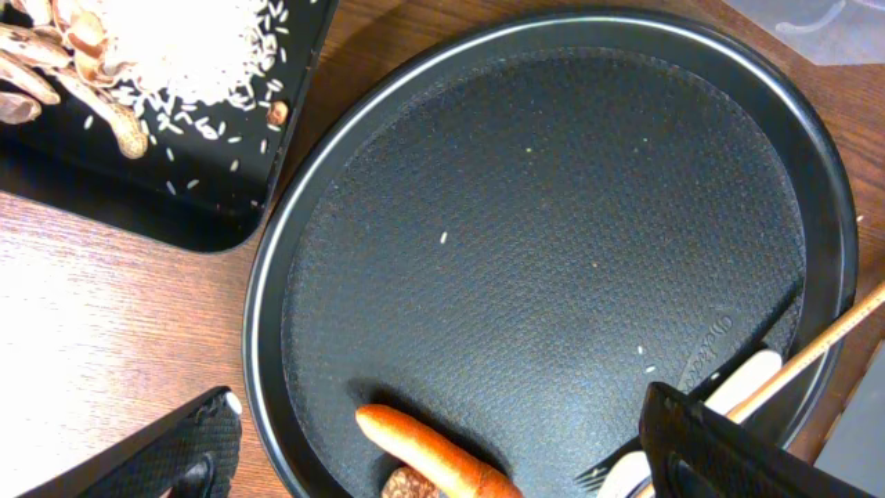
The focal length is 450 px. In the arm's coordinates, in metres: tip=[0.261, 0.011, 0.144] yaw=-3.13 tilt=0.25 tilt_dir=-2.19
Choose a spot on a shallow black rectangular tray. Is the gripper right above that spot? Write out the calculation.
Shallow black rectangular tray: at (65, 168)
Spot straight below the gripper: (400, 240)
Gap right in the image ≈ -0.154 m
Gap up in the image ≈ 0.039 m
Image right, in the arm's axes = (cos(yaw), sin(yaw)) = (cos(-3.13), sin(-3.13)) = (-1.000, -0.012)
Image up, in the arm's axes = (-sin(yaw), cos(yaw)) = (0.012, -1.000)
Move = gap right × image right + gap up × image up = -0.154 × (-1.000, -0.012) + 0.039 × (0.012, -1.000) = (0.154, -0.037) m
Goal = tip + move = (0.261, 0.011) + (0.154, -0.037) = (0.415, -0.026) m
Length of the move = √(0.154² + (-0.037)²) = 0.158 m
Lined up (within 0.02 m)? 0.158 ≥ 0.02, so no
